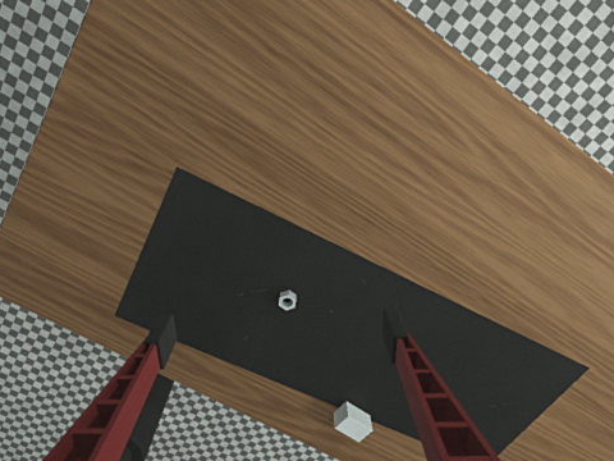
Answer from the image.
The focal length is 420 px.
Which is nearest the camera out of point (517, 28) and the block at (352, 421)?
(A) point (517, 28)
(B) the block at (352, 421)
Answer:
(B)
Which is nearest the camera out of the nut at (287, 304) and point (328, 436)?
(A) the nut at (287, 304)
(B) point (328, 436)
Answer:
(A)
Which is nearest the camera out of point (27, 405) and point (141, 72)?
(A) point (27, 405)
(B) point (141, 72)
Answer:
(B)
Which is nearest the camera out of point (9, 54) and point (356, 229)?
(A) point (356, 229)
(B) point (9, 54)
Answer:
(A)
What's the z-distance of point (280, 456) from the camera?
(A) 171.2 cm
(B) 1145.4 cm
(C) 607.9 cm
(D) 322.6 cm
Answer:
(A)
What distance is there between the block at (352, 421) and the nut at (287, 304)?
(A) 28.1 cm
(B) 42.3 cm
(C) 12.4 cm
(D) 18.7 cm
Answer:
(D)
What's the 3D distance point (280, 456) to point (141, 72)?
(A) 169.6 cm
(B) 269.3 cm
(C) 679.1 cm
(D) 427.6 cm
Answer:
(A)
